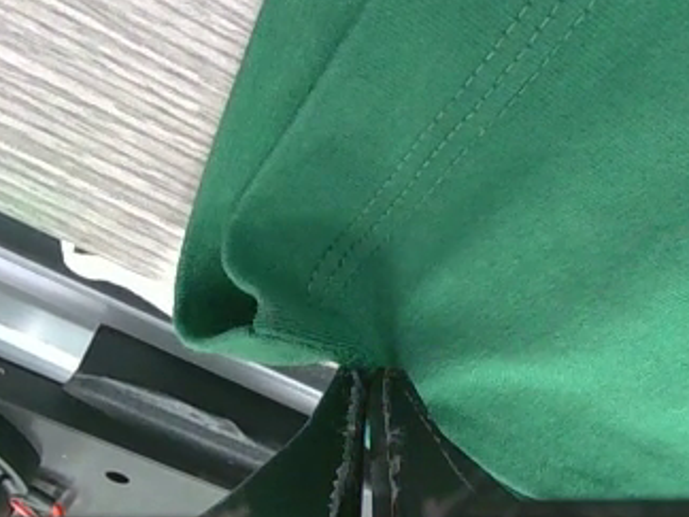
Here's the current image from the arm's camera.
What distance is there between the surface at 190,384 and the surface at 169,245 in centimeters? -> My estimate is 5.7 centimetres.
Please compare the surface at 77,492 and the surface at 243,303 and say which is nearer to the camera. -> Pretty sure it's the surface at 243,303.
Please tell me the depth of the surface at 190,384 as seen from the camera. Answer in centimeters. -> 19.9 centimetres.
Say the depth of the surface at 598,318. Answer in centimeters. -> Estimated at 13.8 centimetres.
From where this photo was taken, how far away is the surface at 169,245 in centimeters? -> 15.2 centimetres, roughly.
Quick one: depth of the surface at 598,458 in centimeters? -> Estimated at 17.1 centimetres.
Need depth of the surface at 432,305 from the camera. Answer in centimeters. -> 14.4 centimetres or so.
